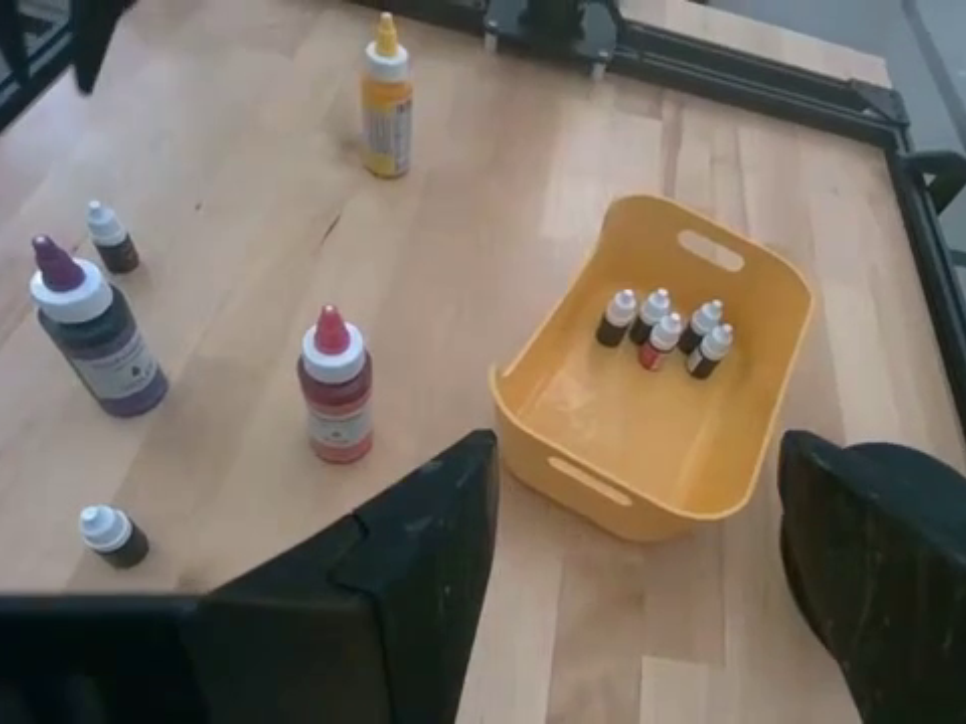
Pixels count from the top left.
- the yellow bottle seen at (385, 73) side relative to gripper (left/right): Left
- fingertips to the yellow bottle seen at (385, 73) along approach axis: 37.7 cm
